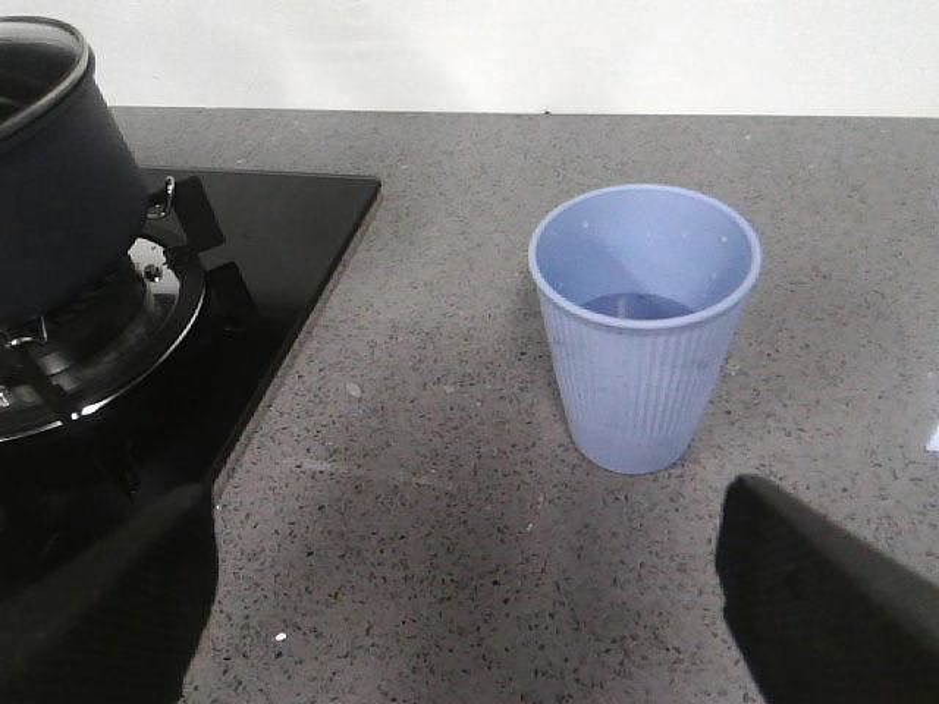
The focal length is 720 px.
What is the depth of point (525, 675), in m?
0.265
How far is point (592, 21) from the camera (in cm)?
50.2
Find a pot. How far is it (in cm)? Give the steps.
Location: (74, 204)
Endpoints: (74, 28), (74, 297)
Size in pixels = 297 - 28 = 269 px
True size ~ 12.9 cm
Distance from the camera = focal length * true size / size in pixels = 720 * 12.9 / 269 = 34.5 cm
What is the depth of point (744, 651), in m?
0.103
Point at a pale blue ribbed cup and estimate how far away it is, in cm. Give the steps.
Location: (624, 257)
Endpoints: (573, 438), (672, 186)
Size in pixels = sqrt((672 - 573)**2 + (438 - 186)**2) = 271 px
True size ~ 11.4 cm
Distance from the camera = focal length * true size / size in pixels = 720 * 11.4 / 271 = 30.3 cm
